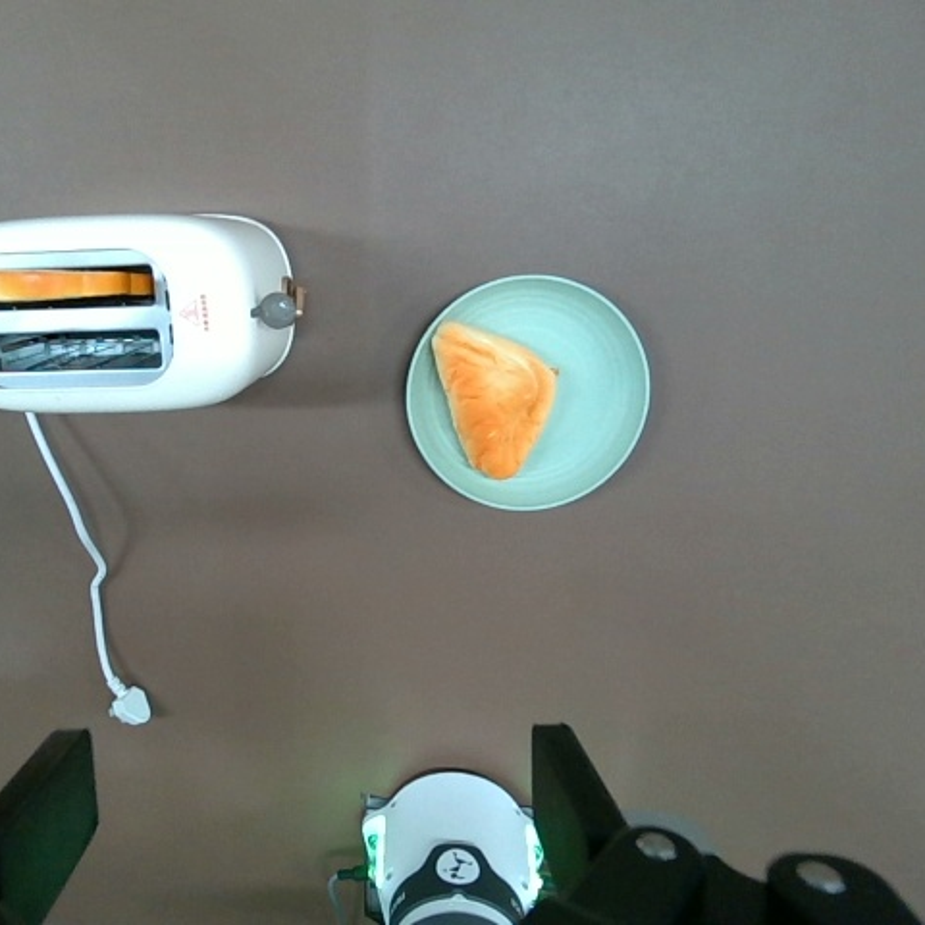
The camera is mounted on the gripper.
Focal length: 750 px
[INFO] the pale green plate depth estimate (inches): 24.1
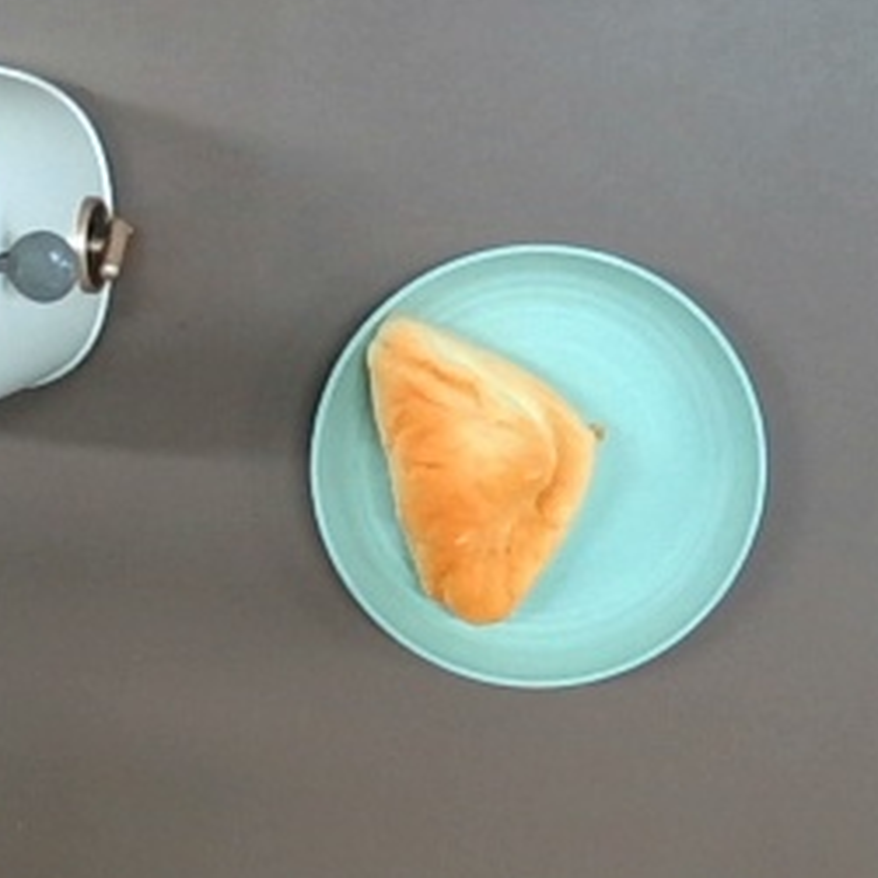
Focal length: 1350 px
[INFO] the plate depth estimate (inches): 23.2
